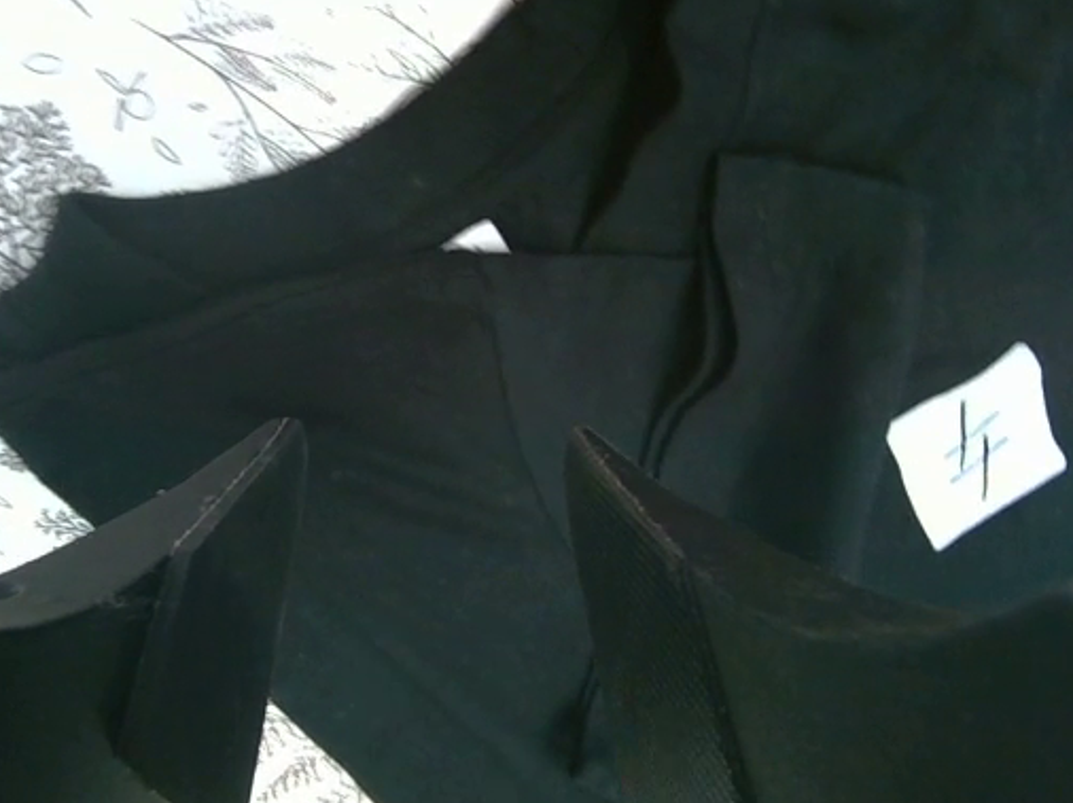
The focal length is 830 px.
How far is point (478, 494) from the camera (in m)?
0.21
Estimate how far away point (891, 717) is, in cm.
4.8
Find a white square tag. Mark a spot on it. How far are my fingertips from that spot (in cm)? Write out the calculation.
Where the fingertips would meet: at (427, 443), depth ≈ 14.9 cm
White square tag: at (972, 450), depth ≈ 24.4 cm
Forward = object depth − fingertip depth = 24.4 − 14.9 = 9.5 cm
Right of the fingertips ≈ 16.1 cm
Down from the fingertips ≈ 1.4 cm
Straight-line distance = √(forward² + right² + down²) = √(9.5² + 16.1² + 1.4²) = 18.7 cm
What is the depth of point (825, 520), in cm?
22.3
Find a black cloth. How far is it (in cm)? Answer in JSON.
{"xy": [794, 138], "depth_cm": 20.5}
